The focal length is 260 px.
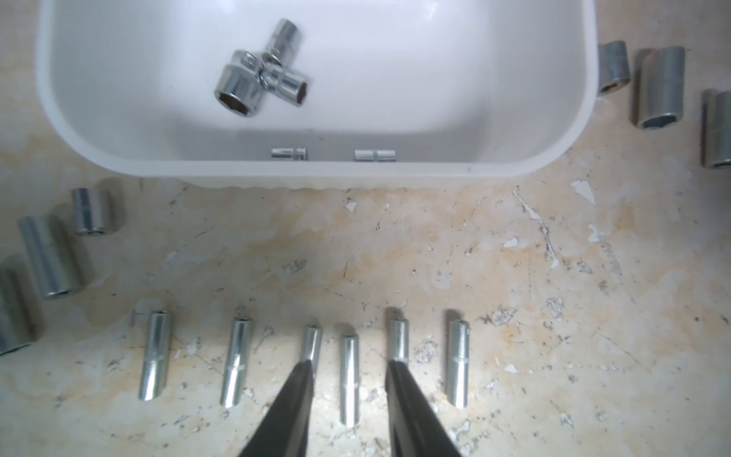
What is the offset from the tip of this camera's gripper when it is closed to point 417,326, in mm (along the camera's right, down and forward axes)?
(40, 9, 72)

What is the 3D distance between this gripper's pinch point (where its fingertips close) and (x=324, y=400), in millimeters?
86

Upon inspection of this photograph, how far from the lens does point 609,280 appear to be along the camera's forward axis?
0.568ft

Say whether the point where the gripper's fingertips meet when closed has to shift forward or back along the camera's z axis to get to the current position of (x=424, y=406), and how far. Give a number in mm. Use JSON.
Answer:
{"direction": "back", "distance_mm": 24}

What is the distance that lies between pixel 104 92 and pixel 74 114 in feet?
0.099

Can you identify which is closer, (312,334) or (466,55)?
(312,334)

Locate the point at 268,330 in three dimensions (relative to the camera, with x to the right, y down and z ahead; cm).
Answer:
(-5.6, 6.1, 16.4)

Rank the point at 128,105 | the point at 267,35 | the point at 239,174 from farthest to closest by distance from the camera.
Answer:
the point at 267,35, the point at 128,105, the point at 239,174

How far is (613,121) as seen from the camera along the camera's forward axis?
18.4 cm

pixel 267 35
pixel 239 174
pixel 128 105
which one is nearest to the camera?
pixel 239 174

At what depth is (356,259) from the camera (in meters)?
0.170

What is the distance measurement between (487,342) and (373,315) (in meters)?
0.077

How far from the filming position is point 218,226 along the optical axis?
0.554 feet

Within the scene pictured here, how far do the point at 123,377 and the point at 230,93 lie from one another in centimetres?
17.7

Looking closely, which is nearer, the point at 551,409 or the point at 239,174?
the point at 239,174

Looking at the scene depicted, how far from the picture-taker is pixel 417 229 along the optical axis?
172mm

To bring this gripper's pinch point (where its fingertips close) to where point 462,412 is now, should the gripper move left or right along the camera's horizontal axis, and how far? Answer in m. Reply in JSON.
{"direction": "right", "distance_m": 0.068}

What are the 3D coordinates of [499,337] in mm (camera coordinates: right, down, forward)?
(94, 66, 168)

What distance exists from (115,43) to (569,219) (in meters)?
0.297

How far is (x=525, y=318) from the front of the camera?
16.9 centimetres

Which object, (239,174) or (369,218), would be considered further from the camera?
(369,218)

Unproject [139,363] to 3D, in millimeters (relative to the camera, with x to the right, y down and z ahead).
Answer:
(-136, 79, 160)

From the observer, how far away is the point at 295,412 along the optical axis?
6.9 centimetres

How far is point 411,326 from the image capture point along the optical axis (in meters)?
0.167

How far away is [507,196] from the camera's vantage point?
17.6cm

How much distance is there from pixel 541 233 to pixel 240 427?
0.749 ft
